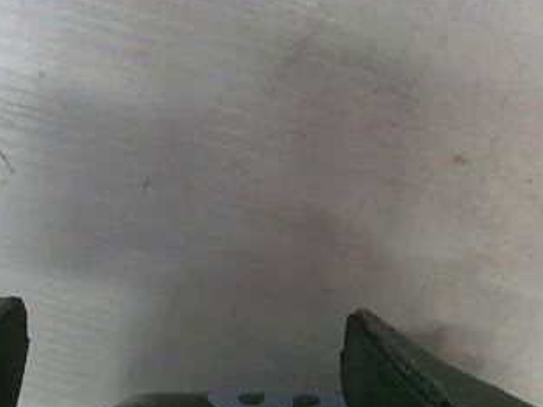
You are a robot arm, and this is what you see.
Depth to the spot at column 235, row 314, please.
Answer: about 18.4 centimeters
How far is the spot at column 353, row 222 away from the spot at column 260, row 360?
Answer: about 4.8 centimeters
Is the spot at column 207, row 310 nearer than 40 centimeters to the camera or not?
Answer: yep
